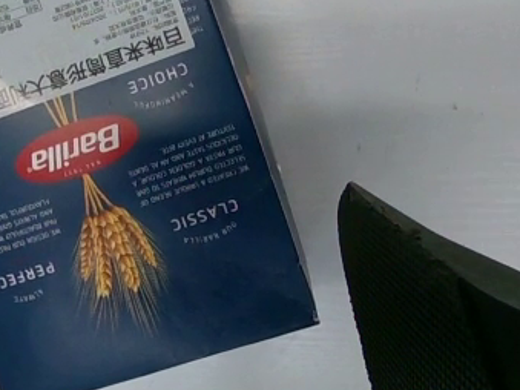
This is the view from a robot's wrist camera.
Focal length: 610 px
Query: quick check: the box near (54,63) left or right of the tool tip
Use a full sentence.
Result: To grasp the box near (54,63), the jaws have to slide left.
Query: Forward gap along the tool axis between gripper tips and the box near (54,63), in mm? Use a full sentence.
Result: The remaining forward travel before the fingers are even with the box near (54,63) is 85mm.
